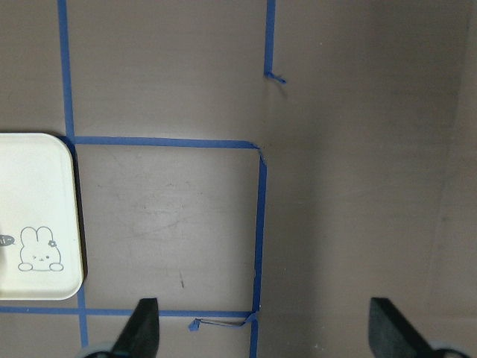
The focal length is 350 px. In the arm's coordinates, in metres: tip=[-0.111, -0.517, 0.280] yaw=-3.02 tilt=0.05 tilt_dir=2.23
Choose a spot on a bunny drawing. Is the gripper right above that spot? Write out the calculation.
Bunny drawing: pixel (40, 255)
Going straight down, the gripper lands at: (245, 189)
Gap right in the picture ≈ -0.273 m
Gap up in the picture ≈ -0.081 m
Picture right, in the arm's axes = (cos(yaw), sin(yaw)) = (cos(-3.02), sin(-3.02)) = (-0.993, -0.121)
Picture up, in the arm's axes = (-sin(yaw), cos(yaw)) = (0.121, -0.993)
Move = gap right × picture right + gap up × picture up = -0.273 × (-0.993, -0.121) + (-0.081) × (0.121, -0.993) = (0.261, 0.113) m
Goal = tip + move = (-0.111, -0.517) + (0.261, 0.113) = (0.150, -0.404) m
Distance to move = √(0.261² + 0.113²) = 0.284 m
Lined up (within 0.02 m)? 0.284 ≥ 0.02, so no
